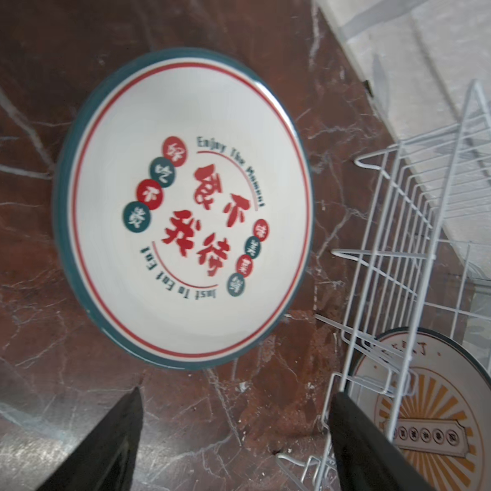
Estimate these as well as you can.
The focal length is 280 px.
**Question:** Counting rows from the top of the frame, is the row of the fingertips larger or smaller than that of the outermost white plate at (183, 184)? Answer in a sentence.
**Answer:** The row number is larger for the fingertips.

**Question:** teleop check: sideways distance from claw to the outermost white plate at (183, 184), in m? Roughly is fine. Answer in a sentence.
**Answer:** To line the gripper up with the outermost white plate at (183, 184), it needs to move 0.04 metres left.

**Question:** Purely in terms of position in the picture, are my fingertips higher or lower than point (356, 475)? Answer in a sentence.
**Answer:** The fingertips are higher in the picture.

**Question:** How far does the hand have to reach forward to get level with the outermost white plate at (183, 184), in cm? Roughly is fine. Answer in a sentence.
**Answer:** The fingertips would draw level with the outermost white plate at (183, 184) after a forward move of 13 centimetres.

